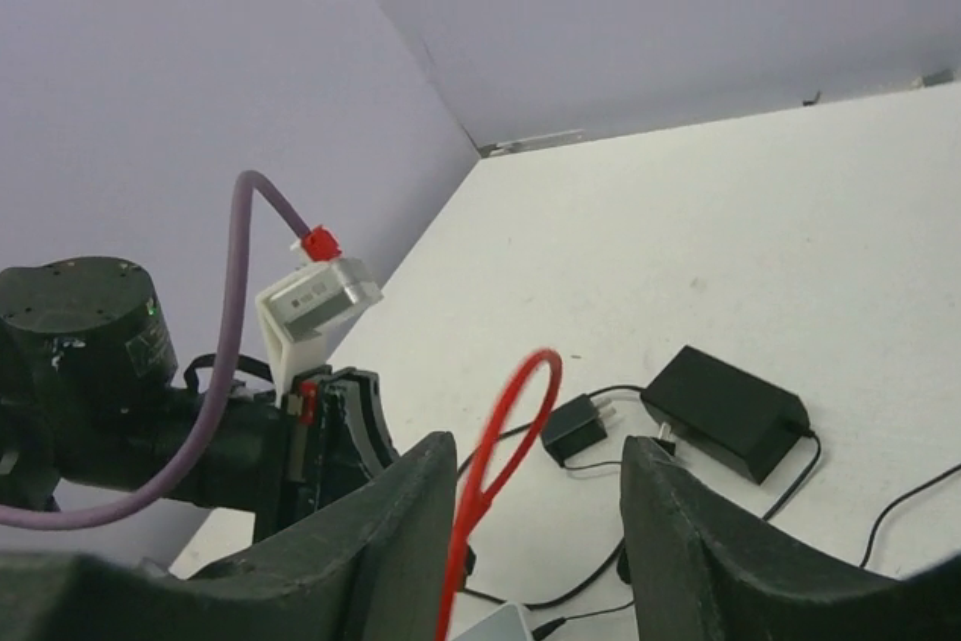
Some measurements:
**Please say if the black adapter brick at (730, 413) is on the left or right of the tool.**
right

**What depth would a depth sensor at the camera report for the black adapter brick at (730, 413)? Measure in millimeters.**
approximately 448 mm

